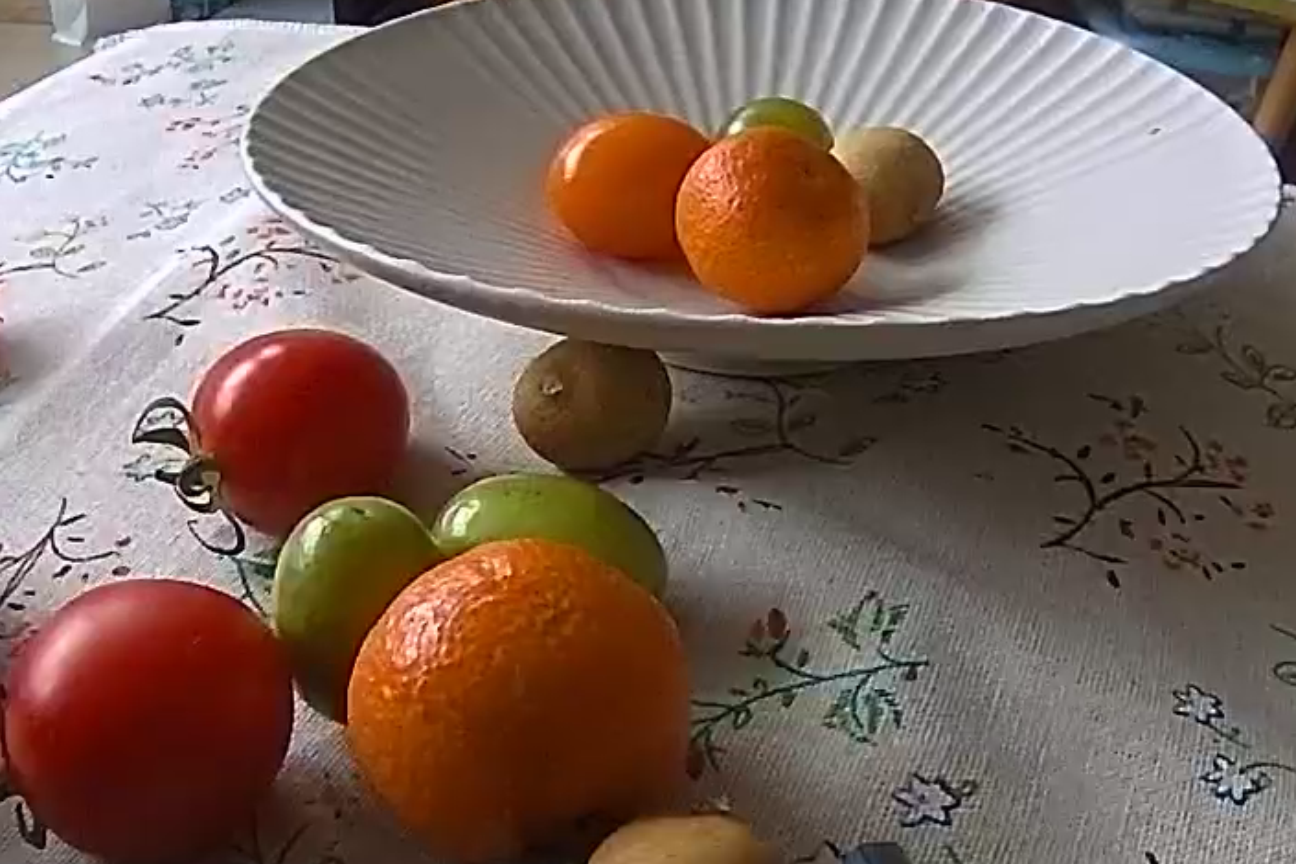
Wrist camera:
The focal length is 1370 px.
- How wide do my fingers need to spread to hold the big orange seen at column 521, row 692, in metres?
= 0.040
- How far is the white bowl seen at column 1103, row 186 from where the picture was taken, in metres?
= 0.266
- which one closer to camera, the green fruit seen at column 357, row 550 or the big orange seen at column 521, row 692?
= big orange
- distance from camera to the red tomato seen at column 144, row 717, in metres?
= 0.153
